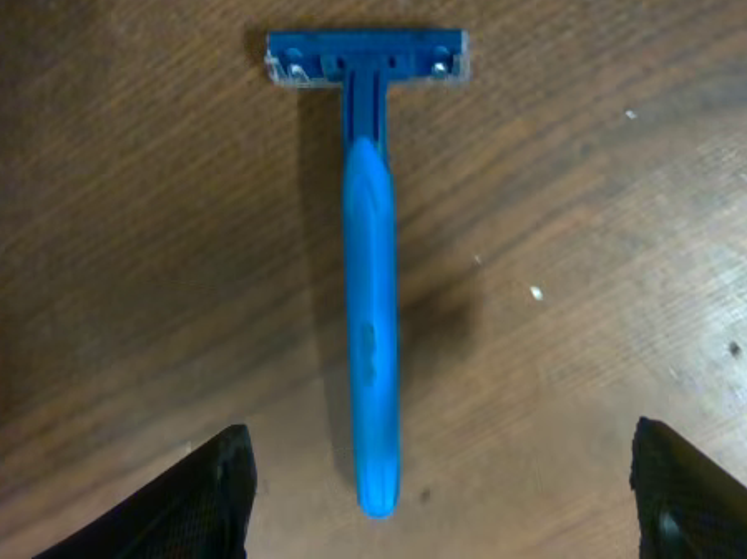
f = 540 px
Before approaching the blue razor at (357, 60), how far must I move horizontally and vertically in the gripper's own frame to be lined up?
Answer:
1.5 cm left, 6.2 cm up.
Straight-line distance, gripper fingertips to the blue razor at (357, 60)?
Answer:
Approximately 8.3 cm.
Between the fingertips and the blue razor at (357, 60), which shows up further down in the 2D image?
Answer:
The fingertips.
